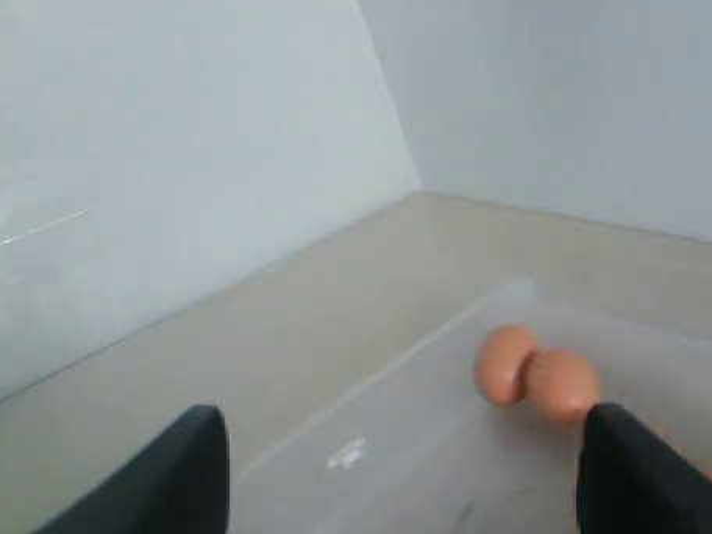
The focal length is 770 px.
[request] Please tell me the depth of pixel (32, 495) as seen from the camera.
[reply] 64.8cm
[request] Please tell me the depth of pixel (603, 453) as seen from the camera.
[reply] 10.3cm
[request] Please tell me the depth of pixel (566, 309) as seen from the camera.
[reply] 52.9cm
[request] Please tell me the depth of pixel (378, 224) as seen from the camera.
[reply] 100.4cm
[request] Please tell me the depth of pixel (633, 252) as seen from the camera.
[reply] 68.7cm
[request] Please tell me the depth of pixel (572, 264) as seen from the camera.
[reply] 70.6cm
